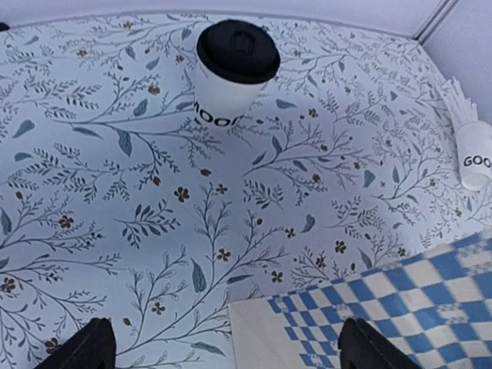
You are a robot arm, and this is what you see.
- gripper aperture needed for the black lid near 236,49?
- 86 mm
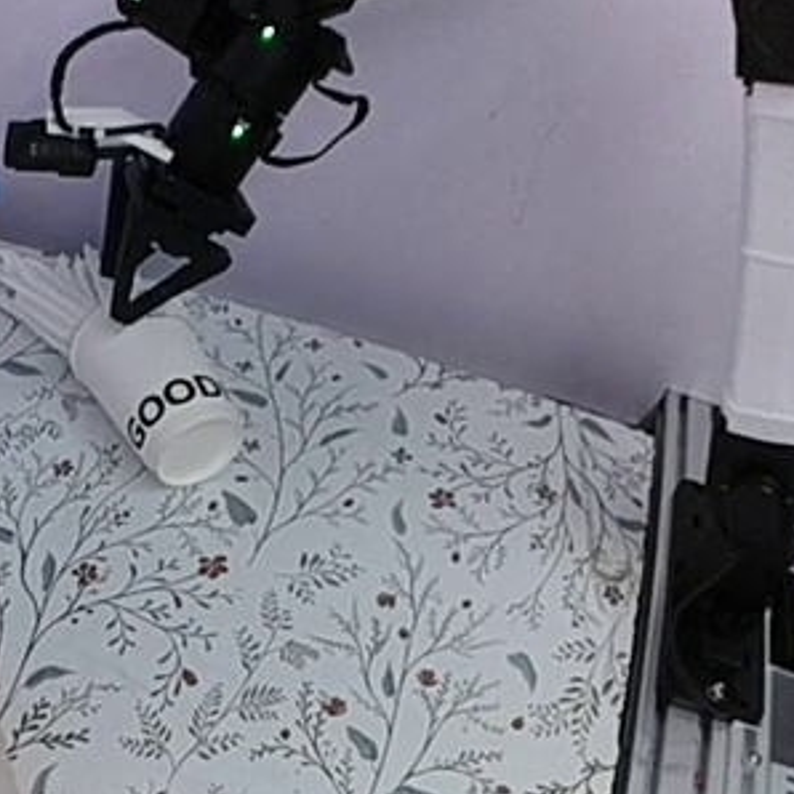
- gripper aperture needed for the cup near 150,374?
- 70 mm
